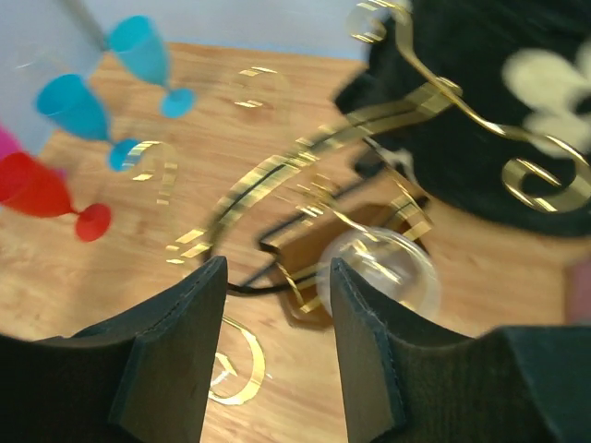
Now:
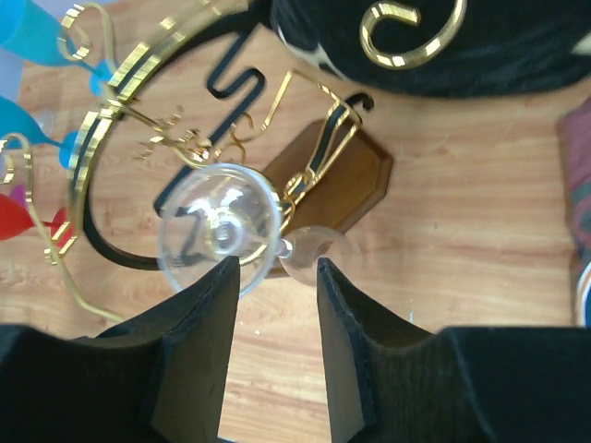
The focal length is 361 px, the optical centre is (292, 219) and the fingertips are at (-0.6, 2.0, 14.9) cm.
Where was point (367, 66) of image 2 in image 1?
[443, 181]
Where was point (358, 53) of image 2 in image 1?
[446, 170]
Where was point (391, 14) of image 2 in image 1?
[539, 176]
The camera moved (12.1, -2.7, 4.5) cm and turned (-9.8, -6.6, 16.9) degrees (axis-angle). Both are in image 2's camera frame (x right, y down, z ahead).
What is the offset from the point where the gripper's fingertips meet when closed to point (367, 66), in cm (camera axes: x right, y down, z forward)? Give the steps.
Match in image 1: (443, 181)
Lens distortion: small
With the camera's turn undone = (443, 181) rotated by (9.8, 6.6, -16.9) degrees = (473, 60)
Parallax in x = 473 - 367 = 106 px
Pixels from centre = 473 - 292 = 181 px
Depth = (focal length * move right - pixels from centre * move ahead) / parallax = (361 * 12.1 - 181 * 4.5) / 106 = (4368.1 - 814.5) / 106 = 3553.6 / 106 = 33.5 cm
Right of the camera = (x - centre x) * depth / focal length = (367 - 292) * 33.5 / 361 = 7.0 cm
Down from the camera = (y - centre y) * depth / focal length = (66 - 219) * 33.5 / 361 = -14.2 cm
Offset = (right, down, depth) - fingertips = (7.0, -14.2, 33.5) - (-0.6, 2.0, 14.9) = (7.6, -16.2, 18.6) cm
If I closed now, would that point be between the fingertips? no
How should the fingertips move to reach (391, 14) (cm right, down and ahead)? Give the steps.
Match in image 1: (539, 176)
Lens distortion: small
With the camera's turn undone = (539, 176) rotated by (9.8, 6.6, -16.9) degrees = (585, 16)
Parallax in x = 585 - 391 = 194 px
Pixels from centre = 585 - 292 = 293 px
Depth = (focal length * move right - pixels from centre * move ahead) / parallax = (361 * 12.1 - 293 * 4.5) / 194 = (4368.1 - 1318.5) / 194 = 3049.6 / 194 = 15.7 cm
Right of the camera = (x - centre x) * depth / focal length = (391 - 292) * 15.7 / 361 = 4.3 cm
Down from the camera = (y - centre y) * depth / focal length = (14 - 219) * 15.7 / 361 = -8.9 cm
Offset = (right, down, depth) - fingertips = (4.3, -8.9, 15.7) - (-0.6, 2.0, 14.9) = (4.9, -10.9, 0.8) cm
If I closed now, would that point be between the fingertips? no
